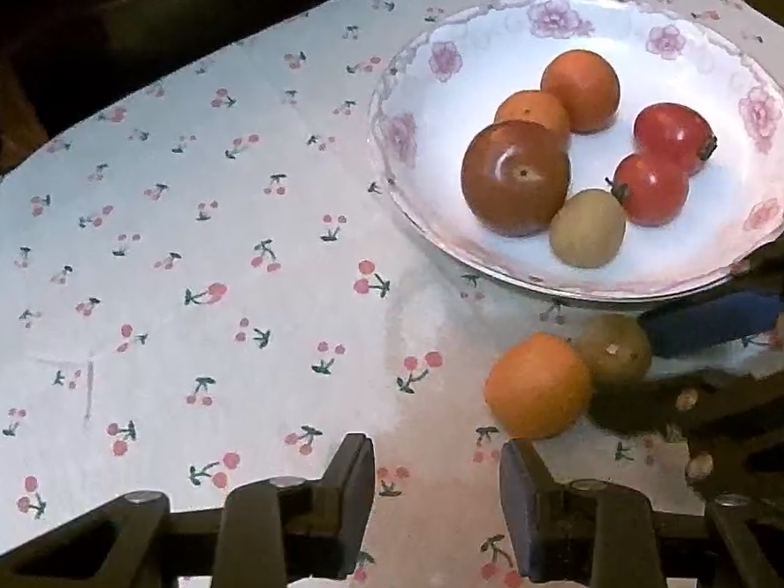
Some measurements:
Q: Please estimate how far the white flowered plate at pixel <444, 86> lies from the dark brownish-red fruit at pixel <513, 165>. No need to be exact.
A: 0.09 metres
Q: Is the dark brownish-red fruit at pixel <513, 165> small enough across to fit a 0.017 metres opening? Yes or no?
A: No
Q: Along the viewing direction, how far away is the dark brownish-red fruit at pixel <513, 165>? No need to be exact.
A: 0.23 metres
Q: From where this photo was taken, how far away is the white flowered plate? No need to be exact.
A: 0.29 metres
